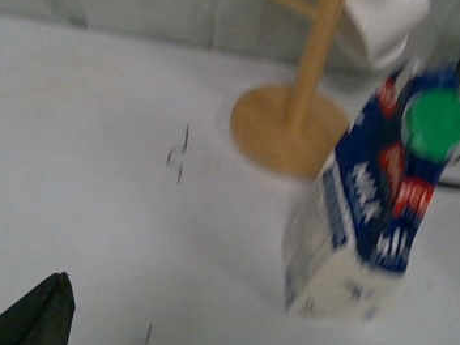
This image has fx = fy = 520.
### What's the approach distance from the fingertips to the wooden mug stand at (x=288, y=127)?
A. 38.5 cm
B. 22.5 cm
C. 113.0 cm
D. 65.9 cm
A.

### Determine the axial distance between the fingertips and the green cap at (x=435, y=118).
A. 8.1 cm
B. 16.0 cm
B.

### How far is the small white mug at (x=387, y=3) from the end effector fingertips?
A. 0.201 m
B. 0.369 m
B.

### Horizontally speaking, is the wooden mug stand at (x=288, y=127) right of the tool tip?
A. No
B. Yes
B.

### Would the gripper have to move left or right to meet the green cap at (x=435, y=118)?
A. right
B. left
A.

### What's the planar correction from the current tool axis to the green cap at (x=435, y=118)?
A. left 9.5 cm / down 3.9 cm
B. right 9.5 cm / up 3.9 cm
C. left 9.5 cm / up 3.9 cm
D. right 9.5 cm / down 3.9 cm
D.

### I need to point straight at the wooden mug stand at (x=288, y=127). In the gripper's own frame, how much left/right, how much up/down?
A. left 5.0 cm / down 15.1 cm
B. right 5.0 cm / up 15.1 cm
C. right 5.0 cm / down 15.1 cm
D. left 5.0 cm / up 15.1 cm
C.

